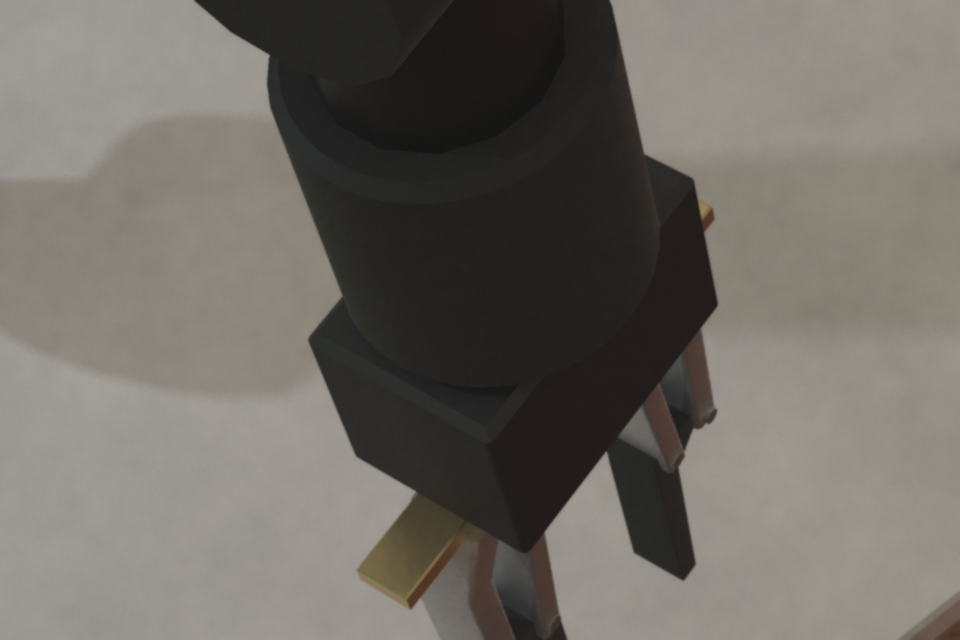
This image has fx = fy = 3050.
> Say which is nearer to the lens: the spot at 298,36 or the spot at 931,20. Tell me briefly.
The spot at 298,36, by the look of it.
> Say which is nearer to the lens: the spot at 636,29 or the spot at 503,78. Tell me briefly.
The spot at 503,78, by the look of it.
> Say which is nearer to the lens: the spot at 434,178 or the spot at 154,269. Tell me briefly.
The spot at 434,178, by the look of it.
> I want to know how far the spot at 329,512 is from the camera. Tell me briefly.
1040 mm.
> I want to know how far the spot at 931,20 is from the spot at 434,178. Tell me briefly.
Around 577 mm, point to point.
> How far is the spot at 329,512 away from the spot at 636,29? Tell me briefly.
Straight line: 222 mm.
